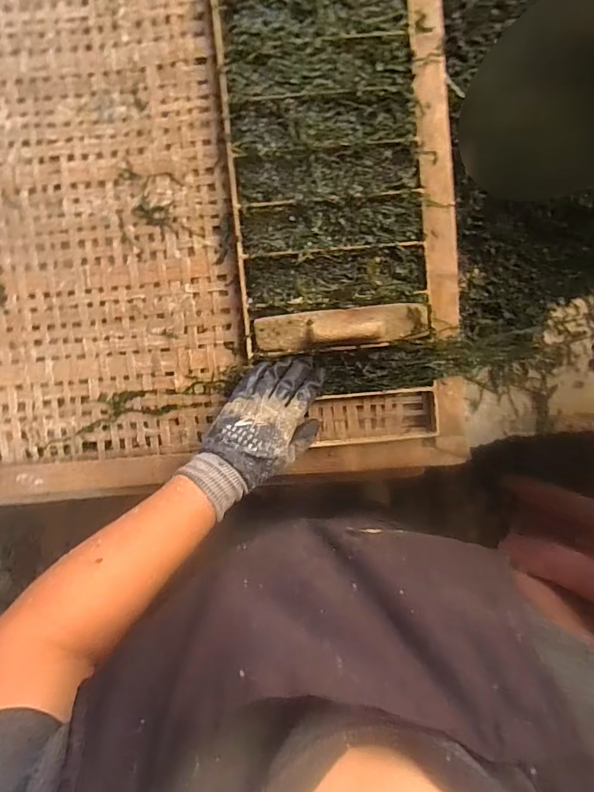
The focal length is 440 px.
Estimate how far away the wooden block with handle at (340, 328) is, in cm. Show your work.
Edges: (253, 337), (428, 319)
Actual span ≈ 20.8 cm
Apparent span = sqrt((428 - 253)^2 + (337 - 319)^2) = 176 px
Distance = focal length * actual span / apparent span = 440 * 20.8 / 176 = 52.0 cm
